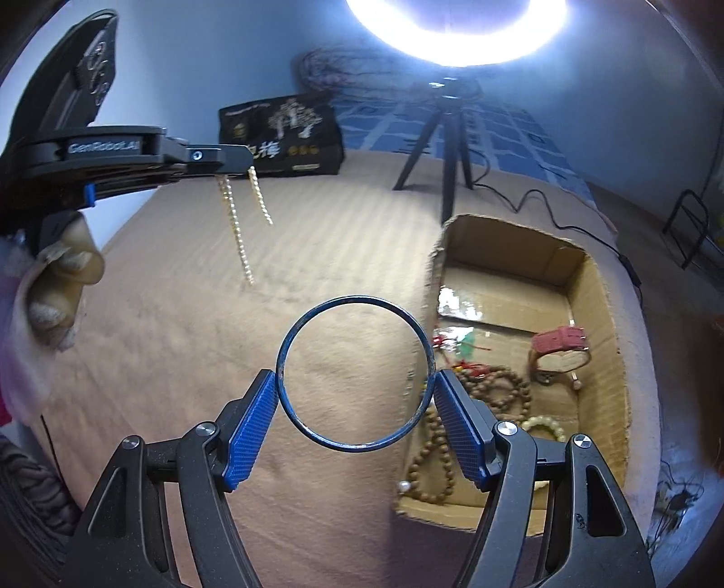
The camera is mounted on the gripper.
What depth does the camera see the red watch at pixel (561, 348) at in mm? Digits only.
167

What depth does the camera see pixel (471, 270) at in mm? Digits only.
284

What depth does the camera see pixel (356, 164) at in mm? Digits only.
478

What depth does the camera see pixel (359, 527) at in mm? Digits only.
152

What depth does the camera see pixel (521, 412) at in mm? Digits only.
185

